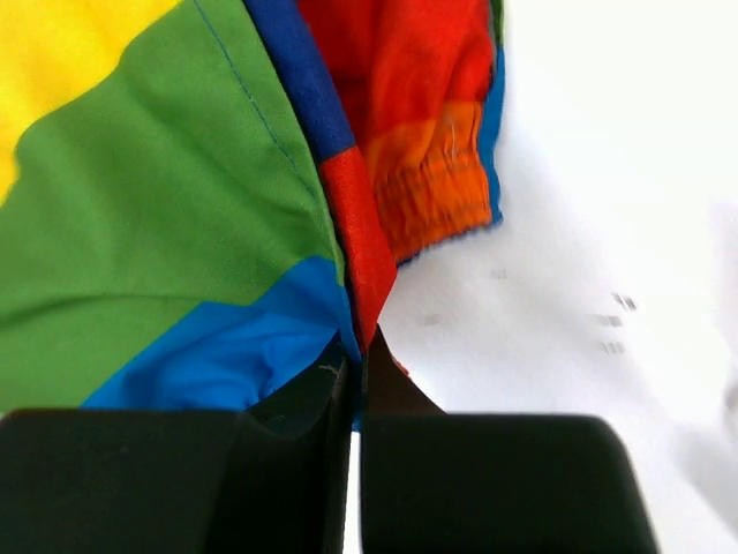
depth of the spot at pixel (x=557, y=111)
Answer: The spot at pixel (x=557, y=111) sits about 178 millimetres away.
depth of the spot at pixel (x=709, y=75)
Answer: The spot at pixel (x=709, y=75) sits about 173 millimetres away.
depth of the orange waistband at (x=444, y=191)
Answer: The orange waistband at (x=444, y=191) sits about 177 millimetres away.
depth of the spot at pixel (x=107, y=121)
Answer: The spot at pixel (x=107, y=121) sits about 156 millimetres away.
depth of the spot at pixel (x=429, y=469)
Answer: The spot at pixel (x=429, y=469) sits about 31 millimetres away.
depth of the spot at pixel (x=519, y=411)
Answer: The spot at pixel (x=519, y=411) sits about 222 millimetres away.
